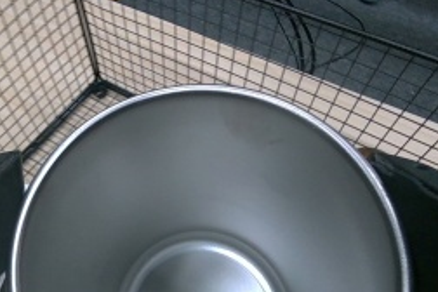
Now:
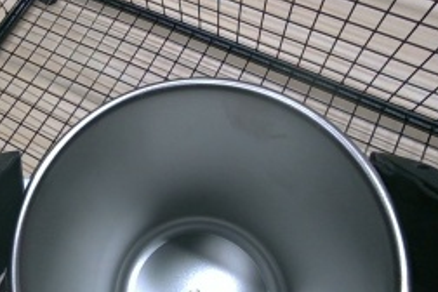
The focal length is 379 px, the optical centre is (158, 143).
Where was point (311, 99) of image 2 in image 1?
hidden
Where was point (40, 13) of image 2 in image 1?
[95, 103]
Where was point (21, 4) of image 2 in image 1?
[83, 95]
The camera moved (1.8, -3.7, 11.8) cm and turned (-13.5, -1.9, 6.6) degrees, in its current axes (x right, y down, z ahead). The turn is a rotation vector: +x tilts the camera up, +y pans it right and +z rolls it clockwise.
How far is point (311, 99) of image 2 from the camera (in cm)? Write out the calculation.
Same point in image 1: hidden, so can't triangulate
Estimated depth ~ 21.2 cm
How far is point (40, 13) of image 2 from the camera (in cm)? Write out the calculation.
Same point in image 1: (95, 103)
Lens distortion: small
Corrected for the turn = (95, 103) rotated by (13.5, 1.9, -6.6) degrees = (95, 17)
Disparity in x = 95 - 40 = 55 px
Pixels from centre = 95 - 158 = -63 px
Depth = (focal length * move right - pixels from centre * move ahead) / disparity = (379 * 1.8 - (-63) * 11.8) / 55 = (682.2 - (-743.4)) / 55 = 1425.6 / 55 = 25.9 cm
